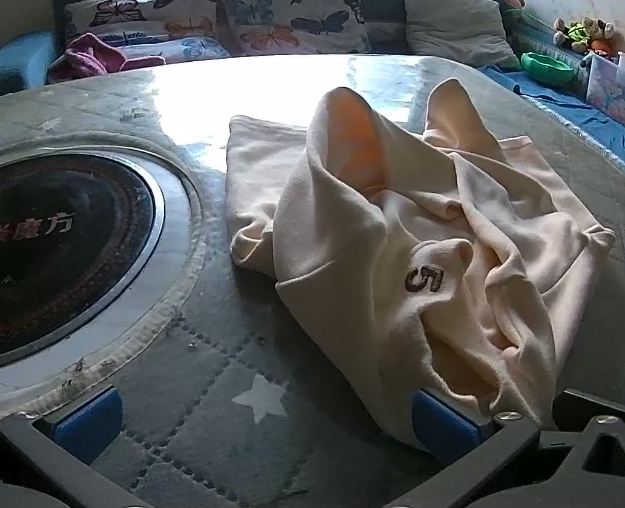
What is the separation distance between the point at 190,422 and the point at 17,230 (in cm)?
20.2

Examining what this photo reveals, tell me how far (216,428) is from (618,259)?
315mm

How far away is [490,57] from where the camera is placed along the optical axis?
6.319ft

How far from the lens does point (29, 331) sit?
0.668 feet

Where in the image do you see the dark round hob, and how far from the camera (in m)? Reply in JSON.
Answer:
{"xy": [11, 242], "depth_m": 0.257}

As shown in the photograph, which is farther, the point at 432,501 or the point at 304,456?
the point at 304,456

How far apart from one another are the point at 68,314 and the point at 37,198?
136 millimetres

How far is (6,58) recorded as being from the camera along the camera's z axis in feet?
3.53

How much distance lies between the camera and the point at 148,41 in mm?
1483

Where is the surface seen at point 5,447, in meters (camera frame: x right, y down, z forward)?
(-0.063, 0.040, 0.071)

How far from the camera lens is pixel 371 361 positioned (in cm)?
17.7

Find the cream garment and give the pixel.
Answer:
(416,242)

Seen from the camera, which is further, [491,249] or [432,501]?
[491,249]

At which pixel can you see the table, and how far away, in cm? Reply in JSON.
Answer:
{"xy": [205, 436], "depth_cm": 16.9}

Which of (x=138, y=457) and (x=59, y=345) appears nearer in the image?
(x=138, y=457)

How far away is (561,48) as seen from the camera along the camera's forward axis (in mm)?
1900

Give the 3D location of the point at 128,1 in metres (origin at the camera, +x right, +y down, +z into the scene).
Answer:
(-0.683, -0.999, 1.449)

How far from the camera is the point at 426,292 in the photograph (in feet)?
0.66

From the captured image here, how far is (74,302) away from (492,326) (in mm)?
223

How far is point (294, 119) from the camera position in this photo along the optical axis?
1.364ft
